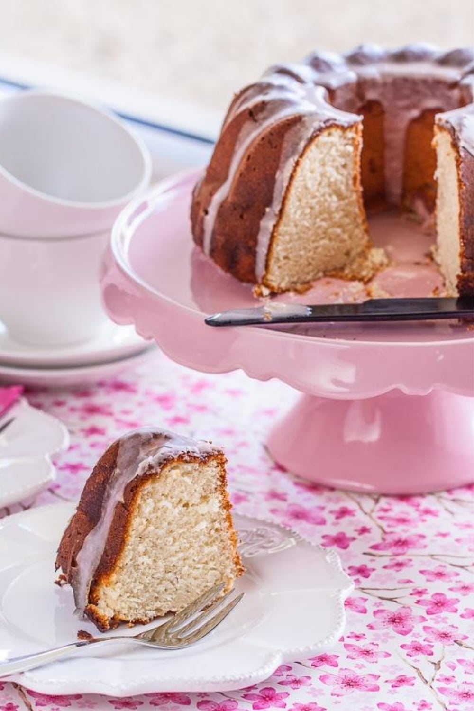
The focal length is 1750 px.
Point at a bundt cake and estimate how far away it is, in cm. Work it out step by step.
Location: (150, 530)
Opposite edges: (96, 625), (201, 442)
Apparent size = √((201 - 96)² + (625 - 442)²) = 211 px
Actual size ≈ 9.8 cm
Distance from the camera = focal length × actual size / apparent size = 1750 × 9.8 / 211 = 81.3 cm
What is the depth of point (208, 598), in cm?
81.8
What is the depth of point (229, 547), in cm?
83.0
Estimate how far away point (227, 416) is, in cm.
105.4
